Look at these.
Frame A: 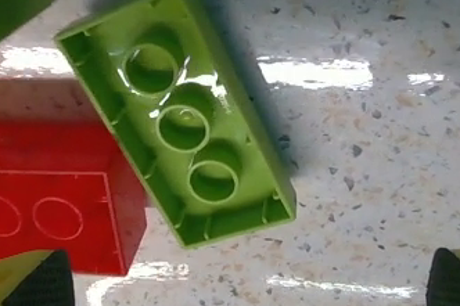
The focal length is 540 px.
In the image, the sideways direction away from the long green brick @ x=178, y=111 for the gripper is right.
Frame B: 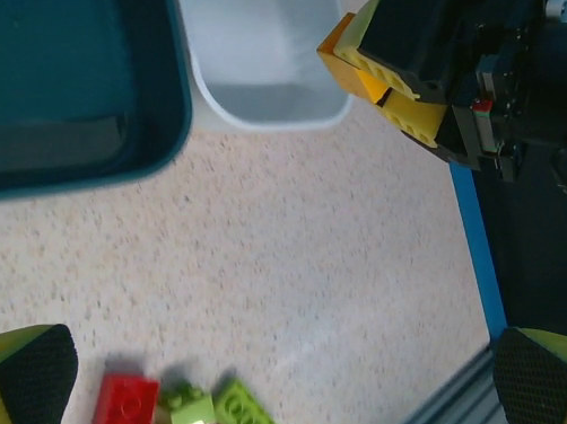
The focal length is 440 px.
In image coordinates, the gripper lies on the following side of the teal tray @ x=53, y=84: right.
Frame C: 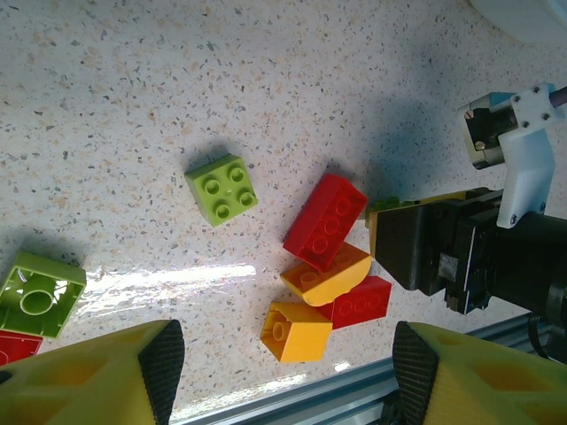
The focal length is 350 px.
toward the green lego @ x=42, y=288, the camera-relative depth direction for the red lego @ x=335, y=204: closer
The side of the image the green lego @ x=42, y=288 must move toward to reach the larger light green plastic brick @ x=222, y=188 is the right.
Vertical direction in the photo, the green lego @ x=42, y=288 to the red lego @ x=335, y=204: up.
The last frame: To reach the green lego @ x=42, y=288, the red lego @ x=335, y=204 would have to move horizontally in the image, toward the left.
